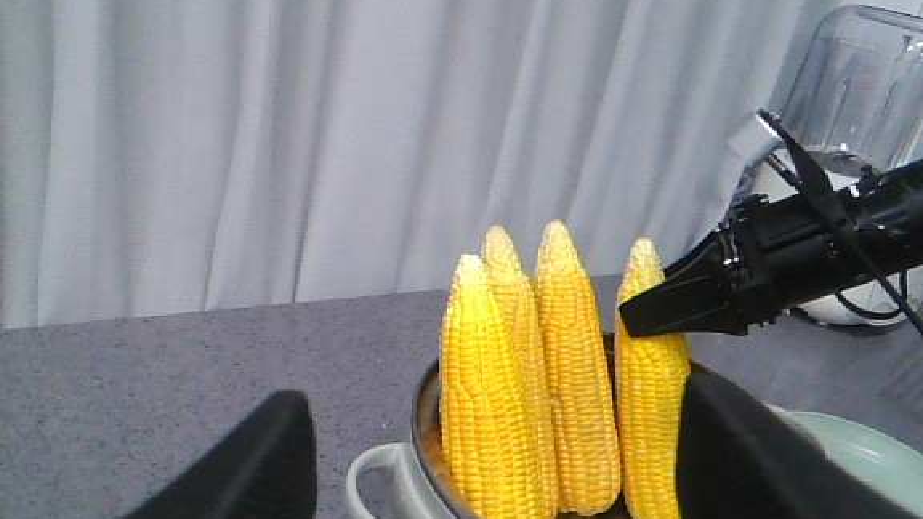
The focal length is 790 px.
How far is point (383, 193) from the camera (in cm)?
75.3
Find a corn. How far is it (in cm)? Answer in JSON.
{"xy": [568, 309], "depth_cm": 49.1}
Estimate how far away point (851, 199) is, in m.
0.437
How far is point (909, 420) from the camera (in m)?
0.799
